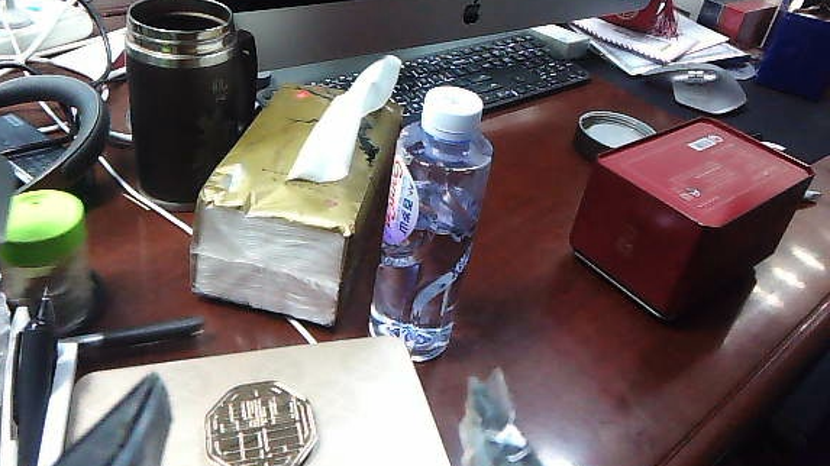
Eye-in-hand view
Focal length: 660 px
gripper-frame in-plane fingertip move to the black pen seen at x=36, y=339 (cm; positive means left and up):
+13.2, -13.0
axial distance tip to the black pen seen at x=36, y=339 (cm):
12.3
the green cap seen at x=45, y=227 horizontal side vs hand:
left
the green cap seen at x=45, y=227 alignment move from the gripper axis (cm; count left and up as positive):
+18.8, -16.5
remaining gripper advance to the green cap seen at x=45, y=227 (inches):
9.3
